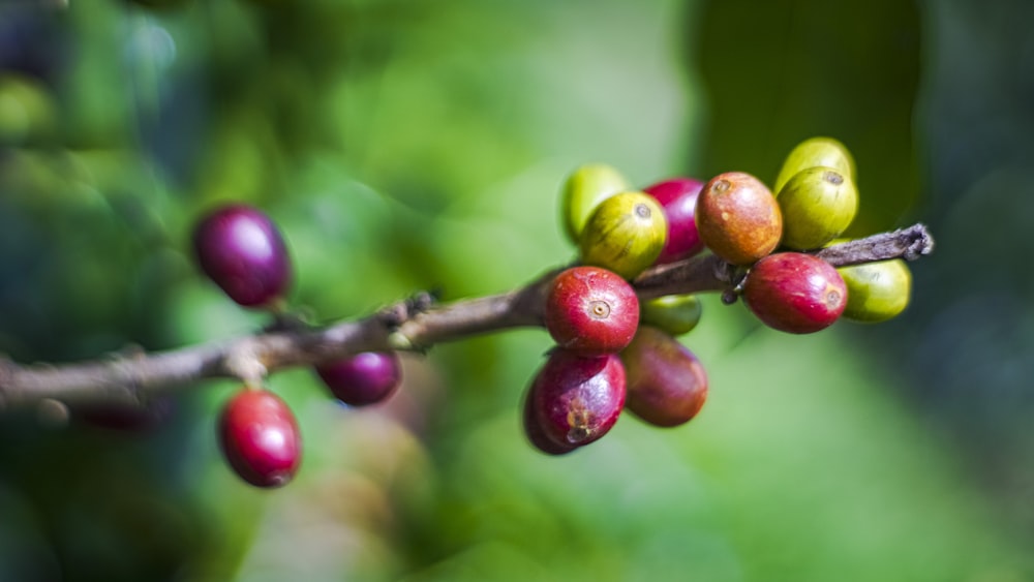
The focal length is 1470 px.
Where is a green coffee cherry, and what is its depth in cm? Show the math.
Location: (625, 234)
Opposite edges: (584, 264), (660, 205)
Apparent size = sqrt((660 - 584)**2 + (264 - 205)**2) = 96 px
Physical size ~ 1.2 cm
Distance = focal length * physical size / apparent size = 1470 * 1.2 / 96 = 18.4 cm
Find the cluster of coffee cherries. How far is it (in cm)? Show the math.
Location: (675, 231)
Opposite edges: (526, 392), (855, 193)
Apparent size = sqrt((855 - 526)**2 + (392 - 193)**2) = 385 px
Physical size ~ 4.9 cm
Distance = focal length * physical size / apparent size = 1470 * 4.9 / 385 = 18.7 cm
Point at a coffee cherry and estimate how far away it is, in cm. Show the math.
Location: (243, 255)
Opposite edges: (211, 213), (278, 300)
Apparent size = sqrt((278 - 211)**2 + (300 - 213)**2) = 110 px
Physical size ~ 1.7 cm
Distance = focal length * physical size / apparent size = 1470 * 1.7 / 110 = 22.7 cm
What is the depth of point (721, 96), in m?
0.247
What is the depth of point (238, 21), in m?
0.303
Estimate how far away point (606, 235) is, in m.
0.190
